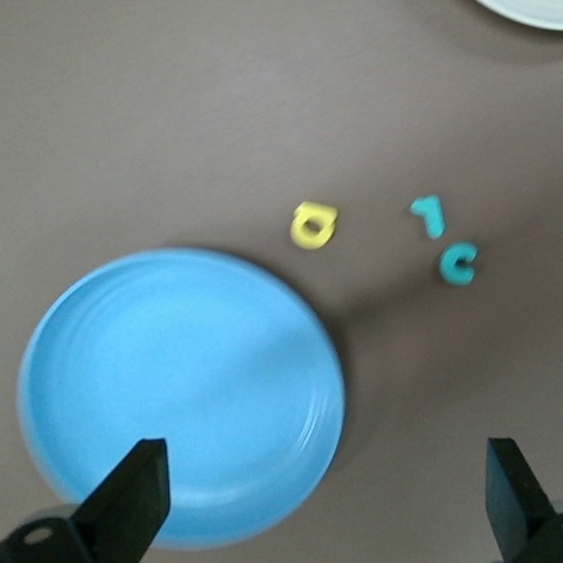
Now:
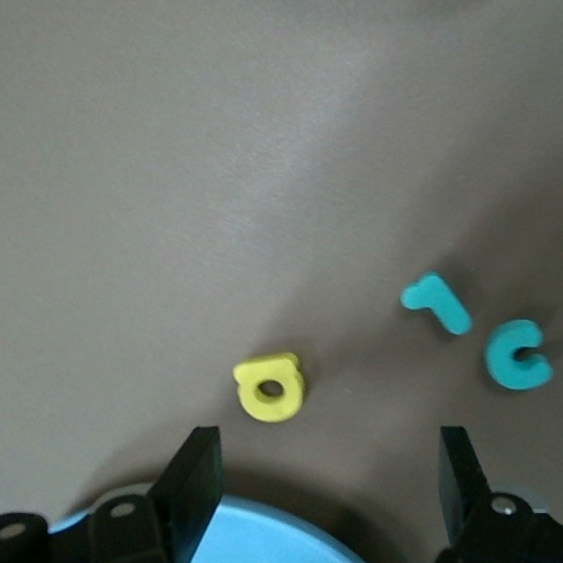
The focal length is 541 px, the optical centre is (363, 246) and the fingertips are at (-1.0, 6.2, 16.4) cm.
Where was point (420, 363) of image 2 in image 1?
[404, 246]
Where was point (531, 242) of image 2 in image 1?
[493, 203]
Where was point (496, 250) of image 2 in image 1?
[473, 200]
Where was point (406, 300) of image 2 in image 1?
[413, 207]
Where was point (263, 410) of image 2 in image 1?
[300, 238]
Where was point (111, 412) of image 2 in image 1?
[204, 201]
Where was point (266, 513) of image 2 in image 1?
[285, 291]
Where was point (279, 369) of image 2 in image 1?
[324, 216]
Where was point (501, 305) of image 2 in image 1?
[463, 231]
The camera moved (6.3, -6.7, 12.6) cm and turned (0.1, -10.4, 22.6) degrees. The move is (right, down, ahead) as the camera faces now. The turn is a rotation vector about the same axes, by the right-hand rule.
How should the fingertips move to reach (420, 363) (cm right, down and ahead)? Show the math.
Match in image 1: (404, 246)
Lens distortion: small
Corrected for the turn = (404, 246) rotated by (-0.1, 10.4, -22.6) degrees = (500, 211)
Disparity in y = 211 - 363 = -152 px
Pixels from centre = 211 - 246 = -35 px
Depth = (focal length · move down - pixels from centre · move ahead) / disparity = (541 · (-6.7) - (-35) · 12.6) / (-152) = (-3624.7 - (-441)) / (-152) = -3183.7 / (-152) = 20.9 cm
Right of the camera = (x - centre x) · depth / focal length = (420 - 363) · 20.9 / 541 = 2.2 cm
Down from the camera = (y - centre y) · depth / focal length = (363 - 246) · 20.9 / 541 = 4.5 cm
From the fingertips = (right, down, depth) - fingertips = (2.2, 4.5, 20.9) - (-1.0, 6.2, 16.4) = (3.2, -1.7, 4.5) cm
Between the fingers? no
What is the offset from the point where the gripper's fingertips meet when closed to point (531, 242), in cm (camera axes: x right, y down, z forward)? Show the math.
Match in image 1: (493, 203)
Lens distortion: small
Corrected for the turn = (493, 203) rotated by (-0.1, 10.4, -22.6) degrees = (571, 132)
Disparity in y = 132 - 242 = -110 px
Pixels from centre = 132 - 246 = -114 px
Depth = (focal length · move down - pixels from centre · move ahead) / disparity = (541 · (-6.7) - (-114) · 12.6) / (-110) = (-3624.7 - (-1436.4)) / (-110) = -2188.3 / (-110) = 19.9 cm
Right of the camera = (x - centre x) · depth / focal length = (531 - 363) · 19.9 / 541 = 6.2 cm
Down from the camera = (y - centre y) · depth / focal length = (242 - 246) · 19.9 / 541 = -0.1 cm
From the fingertips = (right, down, depth) - fingertips = (6.2, -0.1, 19.9) - (-1.0, 6.2, 16.4) = (7.2, -6.3, 3.5) cm
Between the fingers? no
